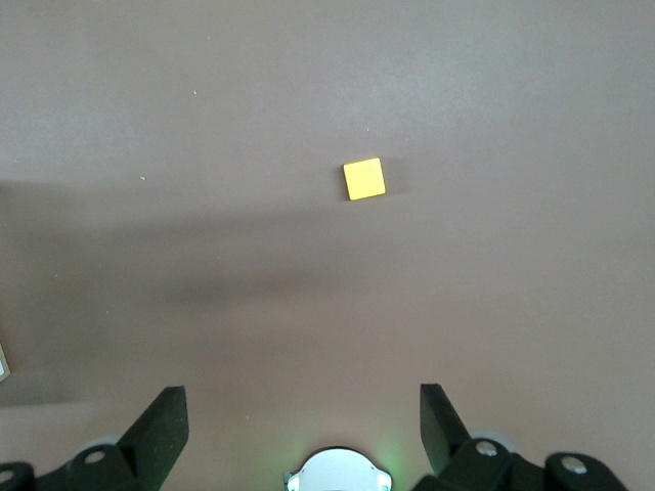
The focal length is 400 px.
lateral delta fingertips to the block located at [363, 179]
Measure in centimetres.
6.1 centimeters to the right
From the camera's perspective on the wrist, up or down to point at the block located at [363, 179]?
up
With 80 centimeters more along my pointing direction, would I still be short of the block located at [363, 179]?
no
